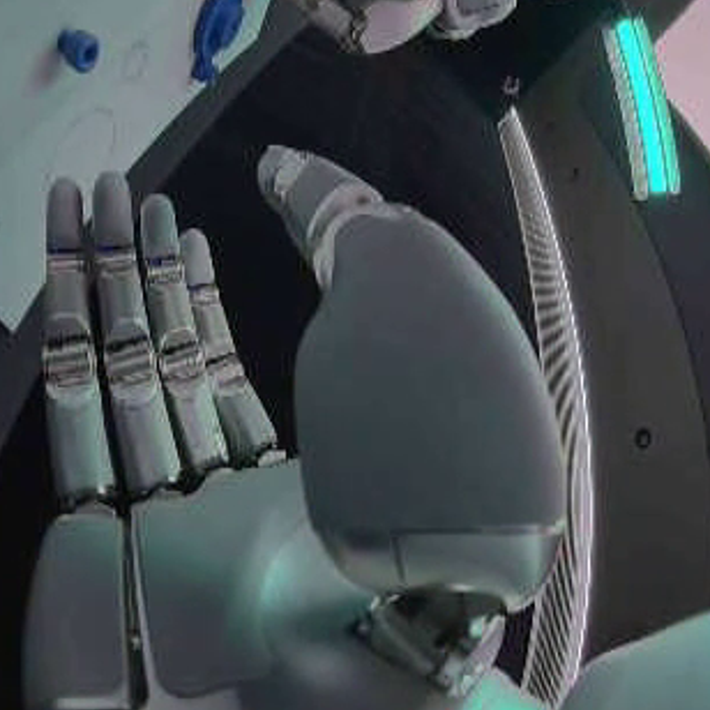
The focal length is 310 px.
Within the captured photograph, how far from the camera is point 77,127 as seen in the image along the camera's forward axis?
9.8cm

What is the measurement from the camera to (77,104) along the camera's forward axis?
0.288 ft

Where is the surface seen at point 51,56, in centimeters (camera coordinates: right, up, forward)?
(-11.5, 9.0, 5.5)

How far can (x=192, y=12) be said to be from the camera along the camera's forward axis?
0.457 feet

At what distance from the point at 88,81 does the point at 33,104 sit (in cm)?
3.8

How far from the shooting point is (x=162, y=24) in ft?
0.381

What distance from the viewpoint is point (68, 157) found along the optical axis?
103mm

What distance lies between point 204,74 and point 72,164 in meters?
0.146

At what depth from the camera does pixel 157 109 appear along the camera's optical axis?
180mm

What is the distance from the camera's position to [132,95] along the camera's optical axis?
13.4cm

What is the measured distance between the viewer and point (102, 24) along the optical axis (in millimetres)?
71

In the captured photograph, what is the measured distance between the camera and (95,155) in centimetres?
13.0

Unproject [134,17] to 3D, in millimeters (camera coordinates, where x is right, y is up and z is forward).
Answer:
(-109, 139, 90)

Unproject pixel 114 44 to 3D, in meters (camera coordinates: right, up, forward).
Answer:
(-0.118, 0.123, 0.088)
